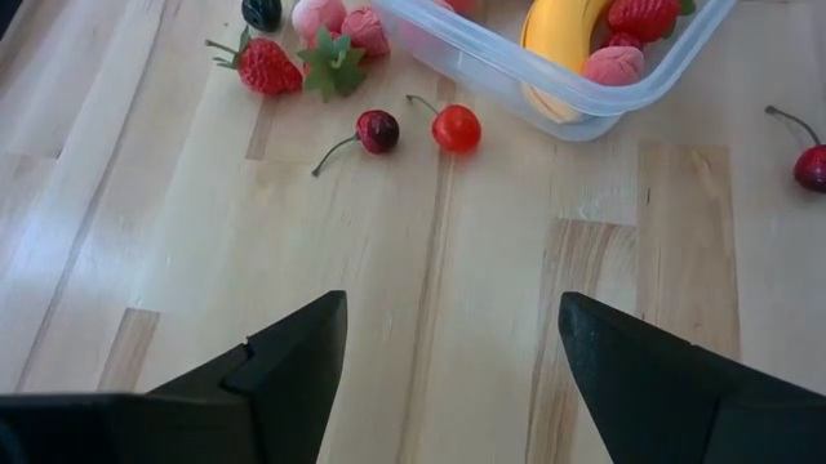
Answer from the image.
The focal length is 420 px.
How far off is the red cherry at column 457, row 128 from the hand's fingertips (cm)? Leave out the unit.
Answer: 12.8
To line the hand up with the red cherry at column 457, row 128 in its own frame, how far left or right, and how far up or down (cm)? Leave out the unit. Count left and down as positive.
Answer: (-1.0, -3.4)
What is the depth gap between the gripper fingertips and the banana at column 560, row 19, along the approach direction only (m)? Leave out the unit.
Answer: 0.134
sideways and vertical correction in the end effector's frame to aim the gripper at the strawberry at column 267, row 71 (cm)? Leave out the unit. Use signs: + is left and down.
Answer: (+9.7, -6.2)
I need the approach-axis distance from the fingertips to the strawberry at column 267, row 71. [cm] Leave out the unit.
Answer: 16.2
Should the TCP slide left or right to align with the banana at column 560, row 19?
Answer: right
